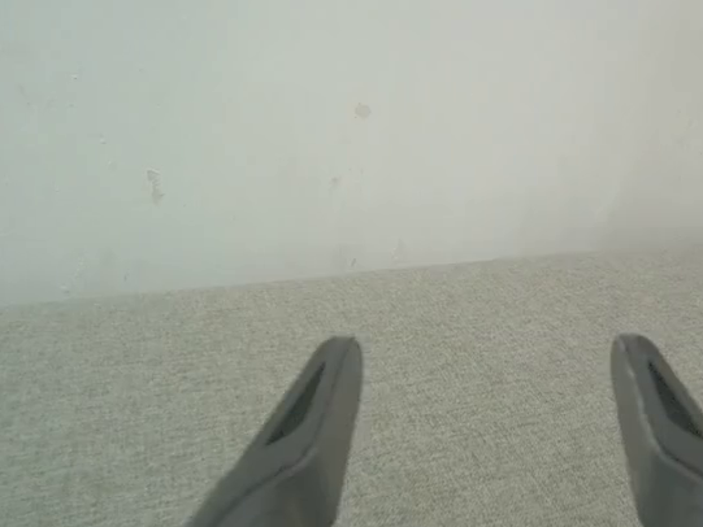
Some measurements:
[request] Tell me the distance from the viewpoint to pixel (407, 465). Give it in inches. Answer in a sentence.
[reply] The camera sees pixel (407, 465) at a depth of 7.9 in.
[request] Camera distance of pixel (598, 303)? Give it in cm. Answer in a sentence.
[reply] Pixel (598, 303) has a depth from the camera of 29.2 cm.
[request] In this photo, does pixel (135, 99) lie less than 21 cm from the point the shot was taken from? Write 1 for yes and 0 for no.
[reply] 0
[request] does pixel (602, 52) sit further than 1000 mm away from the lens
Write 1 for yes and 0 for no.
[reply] 0
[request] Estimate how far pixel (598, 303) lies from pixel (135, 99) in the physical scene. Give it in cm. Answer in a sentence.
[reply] Pixel (598, 303) lies at a distance from pixel (135, 99) of about 27.6 cm.
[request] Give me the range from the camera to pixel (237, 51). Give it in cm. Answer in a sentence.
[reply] From the viewpoint of this photo, pixel (237, 51) is 38.6 cm away.
